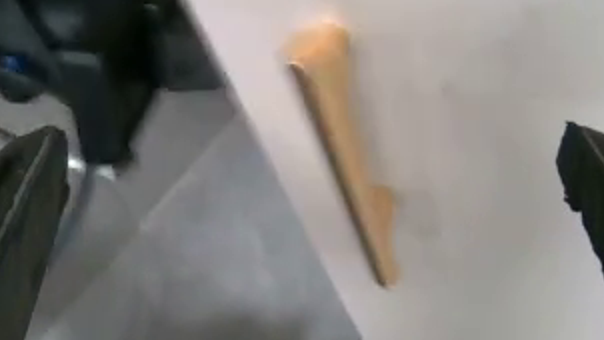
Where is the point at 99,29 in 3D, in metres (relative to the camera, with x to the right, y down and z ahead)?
(-0.086, -0.060, 0.272)

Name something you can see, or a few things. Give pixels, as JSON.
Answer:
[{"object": "handle", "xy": [345, 161]}]

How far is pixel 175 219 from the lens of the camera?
1.014 m

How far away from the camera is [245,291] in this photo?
3.041 feet

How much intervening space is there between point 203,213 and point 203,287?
11.7 centimetres

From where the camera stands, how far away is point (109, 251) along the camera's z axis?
1006 mm

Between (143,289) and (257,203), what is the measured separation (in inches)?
8.46

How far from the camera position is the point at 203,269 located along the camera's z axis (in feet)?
3.158

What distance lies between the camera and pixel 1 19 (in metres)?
0.277

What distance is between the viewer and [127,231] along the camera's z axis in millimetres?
1014

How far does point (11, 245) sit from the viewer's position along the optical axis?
3.60 inches

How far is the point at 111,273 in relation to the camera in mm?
1008

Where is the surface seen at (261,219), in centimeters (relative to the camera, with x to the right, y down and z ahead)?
(-6.1, 7.2, 97.1)
